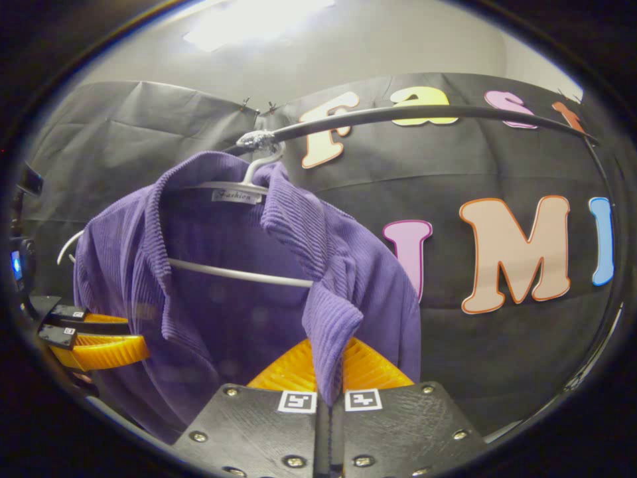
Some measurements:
Estimate the distance between the camera and the black rail located at [434, 113]. [centimeters] Roughly is fine. Tell me briefly.
The depth is 16 centimeters.
Depth to the spot at pixel [474, 120], please. [centimeters] Roughly is fine. Tell me briefly.
It's roughly 42 centimeters from the lens.
Find the distance between the spot at pixel [299, 101] and the camera. [centimeters] Roughly is fine. Tell me briefly.
Estimated at 80 centimeters.
Range to the spot at pixel [456, 199]? [centimeters] Roughly is fine. Tell me briefly.
About 43 centimeters.
